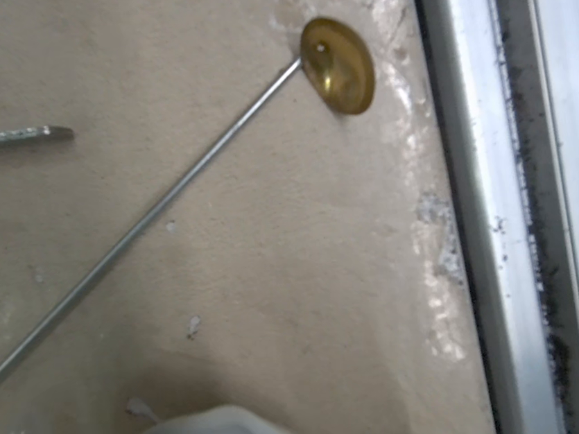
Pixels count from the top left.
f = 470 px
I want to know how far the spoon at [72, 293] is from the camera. 4.1 in
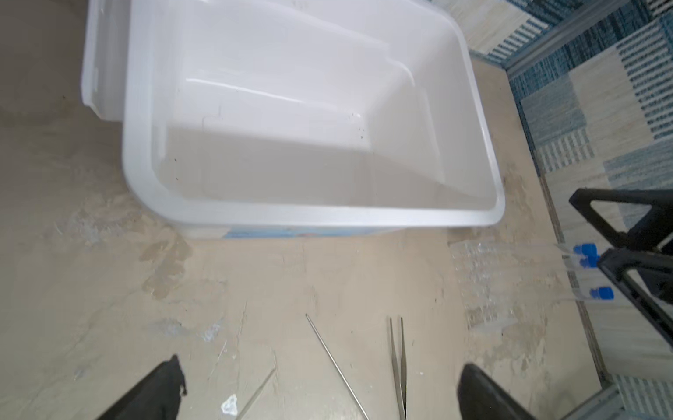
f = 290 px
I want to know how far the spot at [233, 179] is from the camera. 13.5 in
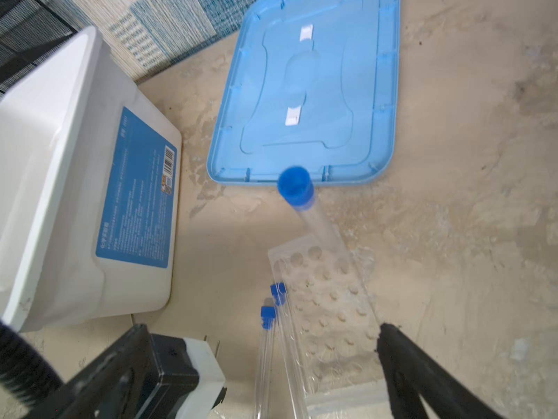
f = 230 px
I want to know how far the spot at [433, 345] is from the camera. 8.2 in
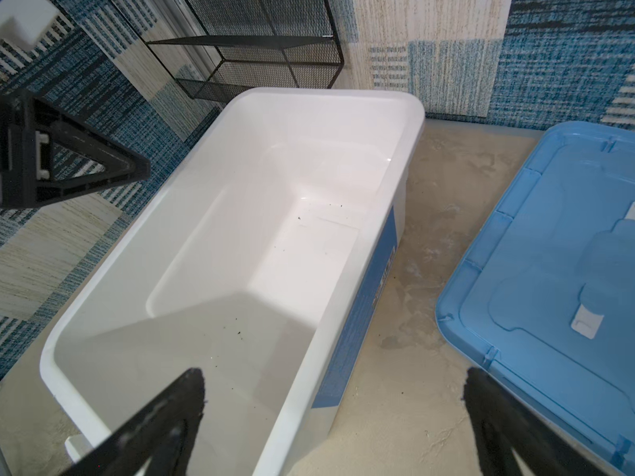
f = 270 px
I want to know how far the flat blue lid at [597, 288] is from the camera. 10.1 in
